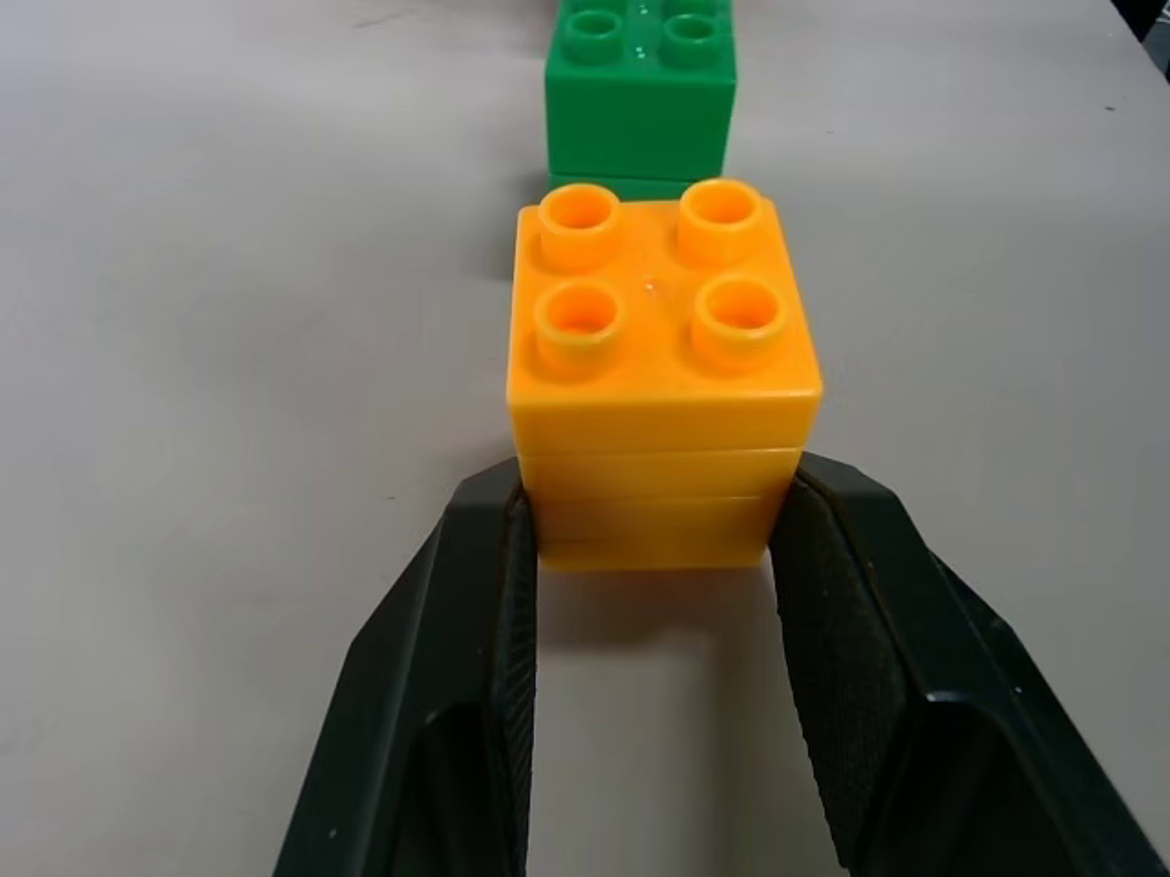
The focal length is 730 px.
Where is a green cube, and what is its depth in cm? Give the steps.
Location: (640, 72)
Edges: (545, 91), (733, 91)
Apparent span = 733 - 545 = 188 px
Actual span ≈ 3.1 cm
Depth = focal length × actual span / apparent span = 730 × 3.1 / 188 = 12.0 cm
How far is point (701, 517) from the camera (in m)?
0.093
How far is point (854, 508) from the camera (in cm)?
7.7
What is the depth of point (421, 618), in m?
0.065
